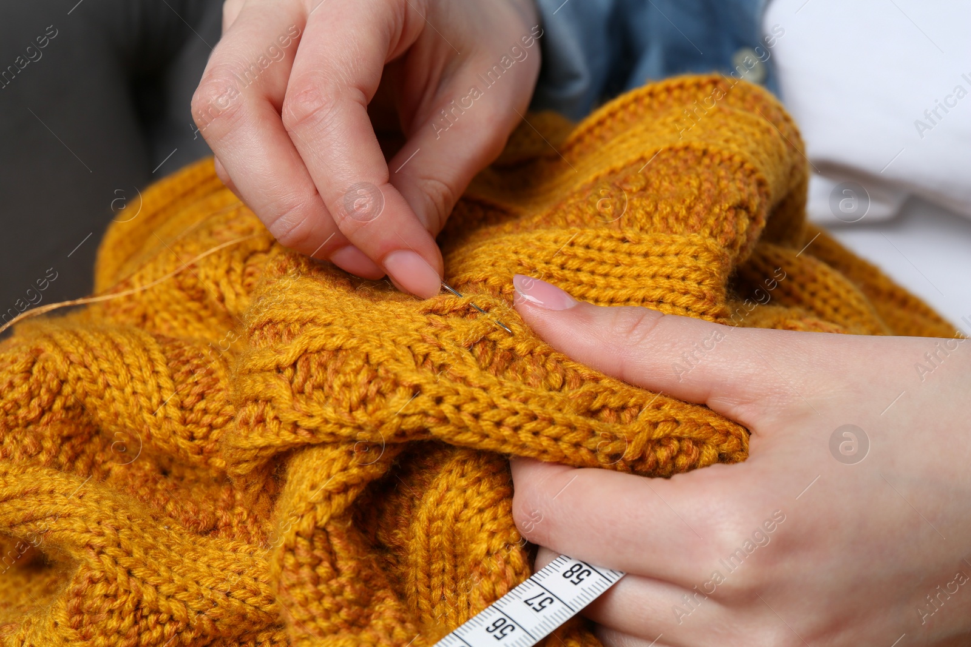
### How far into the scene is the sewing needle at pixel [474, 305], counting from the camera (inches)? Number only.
6.9

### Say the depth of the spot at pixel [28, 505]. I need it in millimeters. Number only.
171

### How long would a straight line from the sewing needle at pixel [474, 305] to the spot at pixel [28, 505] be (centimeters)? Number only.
9.7

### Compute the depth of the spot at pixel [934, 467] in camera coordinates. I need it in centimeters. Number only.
16.4

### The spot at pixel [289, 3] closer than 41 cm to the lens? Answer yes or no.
yes

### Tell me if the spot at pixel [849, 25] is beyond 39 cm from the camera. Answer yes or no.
no

